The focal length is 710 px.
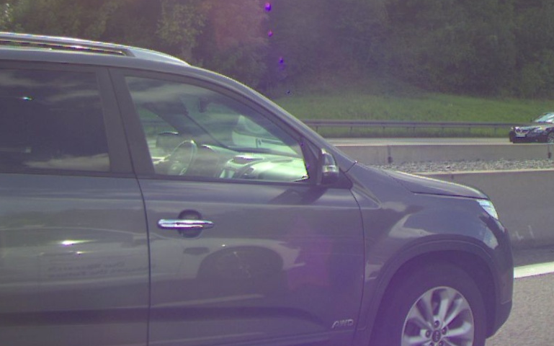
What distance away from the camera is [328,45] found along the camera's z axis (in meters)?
58.5

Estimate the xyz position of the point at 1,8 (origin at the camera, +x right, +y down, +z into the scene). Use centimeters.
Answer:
(-1591, -917, 4083)

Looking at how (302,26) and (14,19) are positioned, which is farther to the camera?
(302,26)

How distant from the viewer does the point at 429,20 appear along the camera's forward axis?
5973 centimetres

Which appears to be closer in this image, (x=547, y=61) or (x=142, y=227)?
(x=142, y=227)

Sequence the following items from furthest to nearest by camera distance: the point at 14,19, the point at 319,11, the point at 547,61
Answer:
the point at 547,61, the point at 319,11, the point at 14,19

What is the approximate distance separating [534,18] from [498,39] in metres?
10.4

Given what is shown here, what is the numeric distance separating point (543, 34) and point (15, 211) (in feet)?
220

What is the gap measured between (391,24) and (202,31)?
1697 cm

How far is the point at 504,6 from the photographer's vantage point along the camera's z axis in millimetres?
62427

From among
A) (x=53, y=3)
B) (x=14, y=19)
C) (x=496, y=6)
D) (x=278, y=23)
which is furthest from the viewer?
(x=496, y=6)

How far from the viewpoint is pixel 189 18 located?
44.7 metres

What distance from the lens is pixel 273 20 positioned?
2085 inches

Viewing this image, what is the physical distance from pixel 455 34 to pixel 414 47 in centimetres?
362

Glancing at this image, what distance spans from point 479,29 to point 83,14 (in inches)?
1237

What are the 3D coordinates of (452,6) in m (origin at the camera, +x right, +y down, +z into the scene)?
(15.03, -13.73, 59.50)

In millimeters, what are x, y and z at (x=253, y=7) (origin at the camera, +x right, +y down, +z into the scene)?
(-1525, -10205, 44824)

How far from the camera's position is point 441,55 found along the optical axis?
191ft

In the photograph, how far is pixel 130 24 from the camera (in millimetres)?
45757

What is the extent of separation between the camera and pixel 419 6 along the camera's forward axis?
6015 cm

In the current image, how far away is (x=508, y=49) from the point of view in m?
58.0

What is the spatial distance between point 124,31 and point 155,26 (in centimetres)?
414

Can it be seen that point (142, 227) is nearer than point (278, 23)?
Yes
